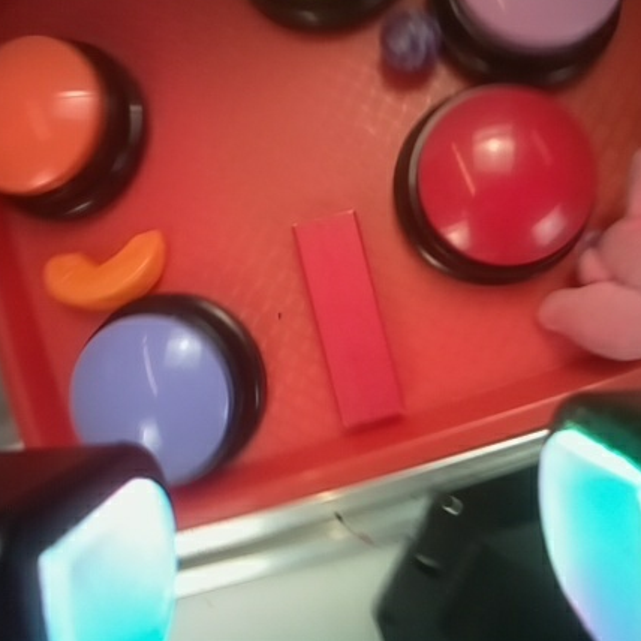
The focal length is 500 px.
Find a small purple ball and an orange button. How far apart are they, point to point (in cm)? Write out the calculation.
Small purple ball: pixel (411, 33), depth ≈ 19.8 cm
Orange button: pixel (32, 116), depth ≈ 20.5 cm
Gap across the image ≈ 16.6 cm
Depth gap = 20.5 − 19.8 = 0.7 cm
Straight-line distance = √(gap across the image² + depth gap²) = √(16.6² + 0.7²) = 16.6 cm
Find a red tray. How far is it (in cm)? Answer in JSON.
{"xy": [277, 125], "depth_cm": 23.1}
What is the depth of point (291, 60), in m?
0.231
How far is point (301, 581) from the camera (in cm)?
22.8
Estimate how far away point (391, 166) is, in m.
0.228
